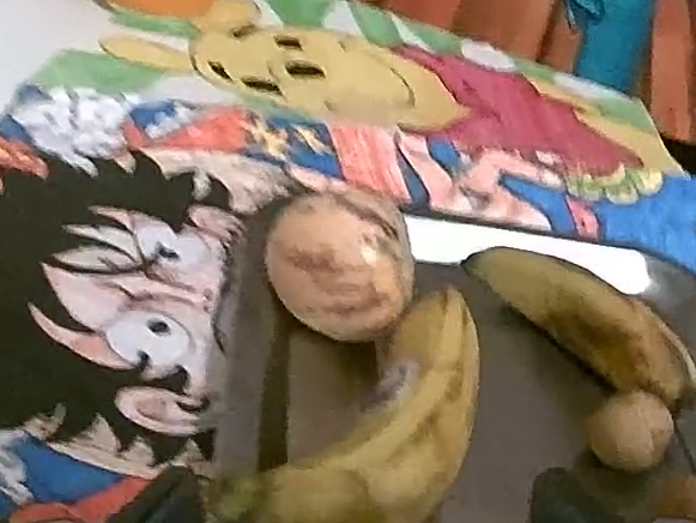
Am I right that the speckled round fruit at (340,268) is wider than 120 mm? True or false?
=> False.
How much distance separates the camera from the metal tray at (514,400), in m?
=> Approx. 0.313 m.
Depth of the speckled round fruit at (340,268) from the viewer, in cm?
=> Approx. 29.3 cm.
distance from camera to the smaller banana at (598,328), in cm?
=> Approx. 32.9 cm.
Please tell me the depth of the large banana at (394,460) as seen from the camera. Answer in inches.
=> Approx. 8.9 in.
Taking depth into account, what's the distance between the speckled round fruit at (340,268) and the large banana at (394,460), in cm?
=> Approx. 8.5 cm.
